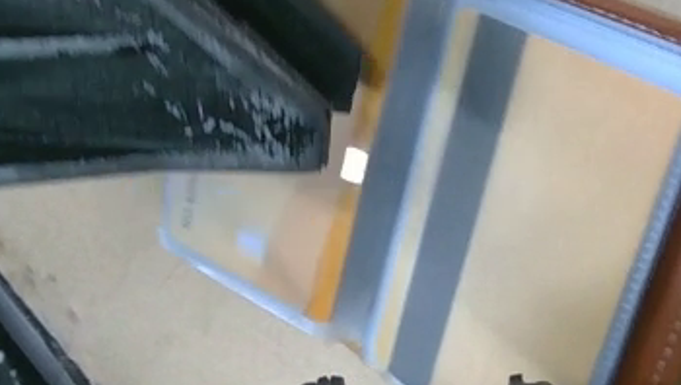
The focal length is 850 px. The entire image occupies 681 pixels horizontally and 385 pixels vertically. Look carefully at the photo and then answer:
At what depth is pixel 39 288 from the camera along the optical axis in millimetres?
351

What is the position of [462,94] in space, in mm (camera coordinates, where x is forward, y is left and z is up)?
(170, -25, 20)

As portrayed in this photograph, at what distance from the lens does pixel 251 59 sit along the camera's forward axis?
14.3 cm

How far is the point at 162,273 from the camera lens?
0.284 m

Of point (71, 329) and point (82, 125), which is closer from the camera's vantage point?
point (82, 125)

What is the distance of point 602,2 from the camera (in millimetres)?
152

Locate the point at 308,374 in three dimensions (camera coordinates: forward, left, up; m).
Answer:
(0.236, 0.008, -0.051)

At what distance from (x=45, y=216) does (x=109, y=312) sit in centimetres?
5.2

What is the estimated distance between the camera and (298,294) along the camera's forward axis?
0.682 ft

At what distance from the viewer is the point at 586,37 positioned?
0.148 m

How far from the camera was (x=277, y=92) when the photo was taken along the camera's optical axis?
145 mm

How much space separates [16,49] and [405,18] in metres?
0.075

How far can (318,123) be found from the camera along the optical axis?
14.8 centimetres

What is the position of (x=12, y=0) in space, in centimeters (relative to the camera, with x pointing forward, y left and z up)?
(14.2, 5.2, 3.0)

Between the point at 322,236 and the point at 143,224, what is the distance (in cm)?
10.8

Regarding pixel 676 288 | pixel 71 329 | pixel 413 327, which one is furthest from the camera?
pixel 71 329

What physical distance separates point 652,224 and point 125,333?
0.697 ft

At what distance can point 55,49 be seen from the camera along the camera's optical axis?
14.3cm

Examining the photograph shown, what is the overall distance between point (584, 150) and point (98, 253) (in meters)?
0.209

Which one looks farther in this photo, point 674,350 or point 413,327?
point 413,327

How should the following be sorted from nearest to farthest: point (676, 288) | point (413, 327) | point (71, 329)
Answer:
point (676, 288), point (413, 327), point (71, 329)

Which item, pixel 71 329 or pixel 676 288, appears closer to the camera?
pixel 676 288

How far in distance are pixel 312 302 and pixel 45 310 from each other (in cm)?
18.2
